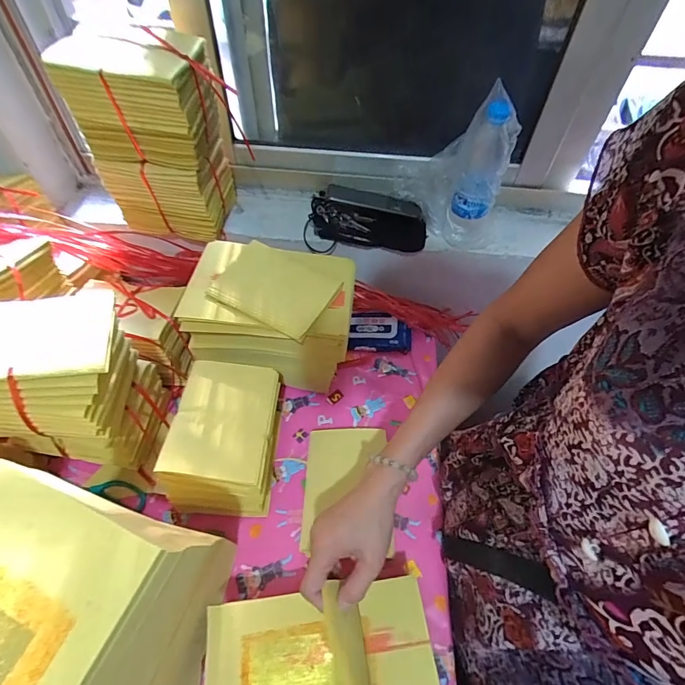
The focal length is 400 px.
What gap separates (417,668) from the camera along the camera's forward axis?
16.19 inches

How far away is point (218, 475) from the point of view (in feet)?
1.580

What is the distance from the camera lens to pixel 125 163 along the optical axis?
0.619 meters

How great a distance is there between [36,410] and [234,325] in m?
0.242

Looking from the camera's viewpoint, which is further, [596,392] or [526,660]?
[526,660]

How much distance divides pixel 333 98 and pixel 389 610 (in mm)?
1007

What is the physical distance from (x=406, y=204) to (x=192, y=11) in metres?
0.466

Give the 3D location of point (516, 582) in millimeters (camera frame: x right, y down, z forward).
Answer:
(157, 217, 367)

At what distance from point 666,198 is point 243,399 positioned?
477 millimetres

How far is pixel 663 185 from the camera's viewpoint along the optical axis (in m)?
0.222

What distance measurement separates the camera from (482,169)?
597 mm

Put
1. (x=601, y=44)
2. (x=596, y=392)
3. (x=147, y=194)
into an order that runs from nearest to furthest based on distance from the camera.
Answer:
(x=596, y=392) → (x=601, y=44) → (x=147, y=194)

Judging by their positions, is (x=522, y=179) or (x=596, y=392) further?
(x=522, y=179)

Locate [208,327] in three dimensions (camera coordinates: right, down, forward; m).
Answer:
(-0.189, -0.021, 0.570)

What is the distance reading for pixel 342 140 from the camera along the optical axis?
926 mm

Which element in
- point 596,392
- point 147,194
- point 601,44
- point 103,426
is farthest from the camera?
point 147,194

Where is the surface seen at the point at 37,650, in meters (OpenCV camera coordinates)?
(-0.189, 0.191, 0.250)

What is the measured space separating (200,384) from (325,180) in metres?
0.433

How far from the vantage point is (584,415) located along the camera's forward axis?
0.799ft

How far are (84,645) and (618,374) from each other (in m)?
0.355

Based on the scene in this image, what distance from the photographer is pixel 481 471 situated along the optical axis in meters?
0.458

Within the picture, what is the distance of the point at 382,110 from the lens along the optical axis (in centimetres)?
100.9

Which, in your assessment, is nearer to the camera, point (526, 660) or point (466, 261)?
point (526, 660)
